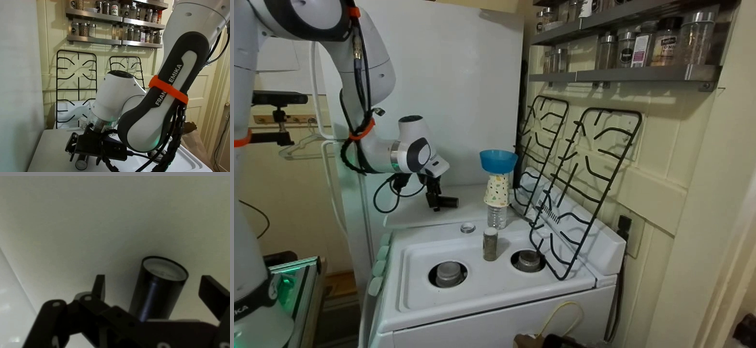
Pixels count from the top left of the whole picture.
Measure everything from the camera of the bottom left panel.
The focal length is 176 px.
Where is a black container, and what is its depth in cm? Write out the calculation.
Pixel: (156, 295)
Edge pixels: (135, 284), (179, 296)
Span in pixels = sqrt((179 - 135)^2 + (296 - 284)^2) = 46 px
Real span ≈ 3.9 cm
Depth = focal length * real span / span in pixels = 176 * 3.9 / 46 = 14.9 cm
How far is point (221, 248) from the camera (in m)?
0.192
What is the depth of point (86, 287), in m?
0.166
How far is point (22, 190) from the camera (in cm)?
11.4
